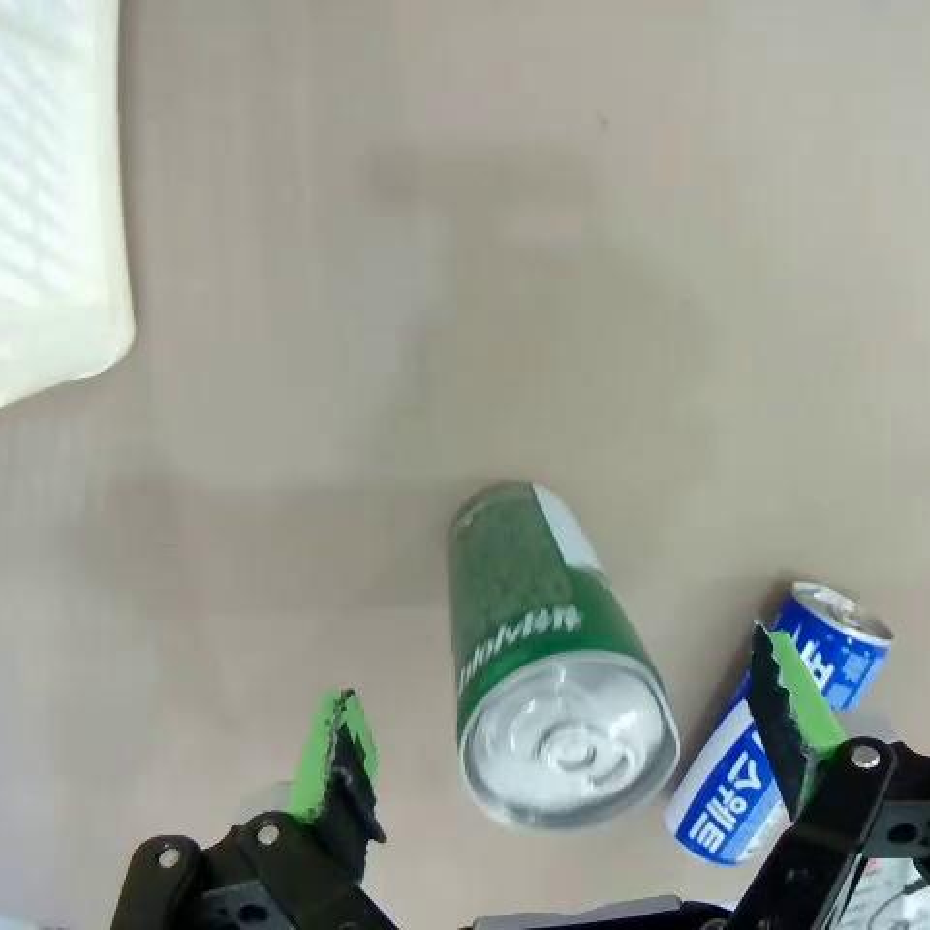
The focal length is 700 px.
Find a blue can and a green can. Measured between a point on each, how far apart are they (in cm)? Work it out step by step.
Blue can: at (727, 787), depth ~ 28.3 cm
Green can: at (549, 669), depth ~ 14.6 cm
Offset across the image ~ 12.9 cm
Depth offset = 28.3 - 14.6 = 13.7 cm
Distance = sqrt(offset across the image**2 + depth offset**2) = sqrt(12.9**2 + 13.7**2) = 18.8 cm
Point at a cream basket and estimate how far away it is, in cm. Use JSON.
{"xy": [2, 216], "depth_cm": 14.0}
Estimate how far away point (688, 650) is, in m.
0.304
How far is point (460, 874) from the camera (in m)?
0.331
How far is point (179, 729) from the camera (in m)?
0.283
